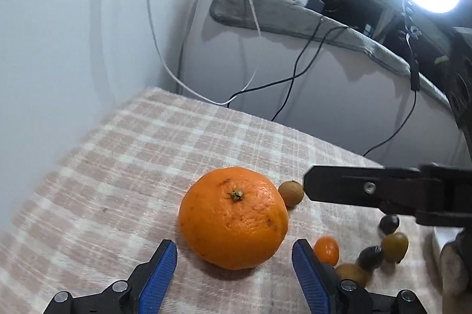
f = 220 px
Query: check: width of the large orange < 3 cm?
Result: No.
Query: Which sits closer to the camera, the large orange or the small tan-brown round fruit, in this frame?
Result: large orange
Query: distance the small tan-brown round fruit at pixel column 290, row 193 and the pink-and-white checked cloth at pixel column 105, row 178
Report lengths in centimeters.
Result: 16.6
